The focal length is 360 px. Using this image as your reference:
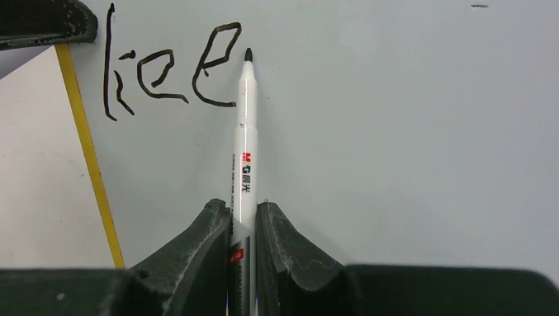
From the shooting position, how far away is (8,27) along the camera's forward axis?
0.418 feet

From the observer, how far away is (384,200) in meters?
0.176

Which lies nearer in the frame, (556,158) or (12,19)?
(12,19)

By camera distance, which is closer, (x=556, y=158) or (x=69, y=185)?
(x=556, y=158)

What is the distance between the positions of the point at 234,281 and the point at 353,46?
0.325ft

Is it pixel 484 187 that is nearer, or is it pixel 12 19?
pixel 12 19

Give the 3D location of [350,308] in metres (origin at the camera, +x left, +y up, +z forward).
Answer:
(-0.006, -0.013, 0.031)

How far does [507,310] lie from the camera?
32 mm

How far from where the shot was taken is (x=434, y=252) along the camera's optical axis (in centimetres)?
18.8

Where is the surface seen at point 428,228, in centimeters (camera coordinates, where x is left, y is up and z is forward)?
(-7.3, -3.5, 18.1)

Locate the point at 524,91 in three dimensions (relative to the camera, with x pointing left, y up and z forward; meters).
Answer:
(-0.096, 0.026, 0.148)

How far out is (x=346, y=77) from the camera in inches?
5.88

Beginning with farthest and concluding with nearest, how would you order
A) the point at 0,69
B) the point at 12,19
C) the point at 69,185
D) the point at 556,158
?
the point at 0,69
the point at 69,185
the point at 556,158
the point at 12,19

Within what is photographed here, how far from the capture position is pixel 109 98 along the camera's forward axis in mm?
163

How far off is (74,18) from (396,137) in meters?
0.143

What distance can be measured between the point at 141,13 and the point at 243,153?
2.85 inches

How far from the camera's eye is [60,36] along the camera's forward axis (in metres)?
0.139

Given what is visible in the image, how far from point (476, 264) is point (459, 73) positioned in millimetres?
103

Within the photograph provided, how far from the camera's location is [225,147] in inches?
6.69

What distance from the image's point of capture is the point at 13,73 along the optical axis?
0.434 metres

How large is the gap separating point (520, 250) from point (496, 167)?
51mm

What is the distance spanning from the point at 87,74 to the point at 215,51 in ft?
0.206

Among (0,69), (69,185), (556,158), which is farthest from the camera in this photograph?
(0,69)
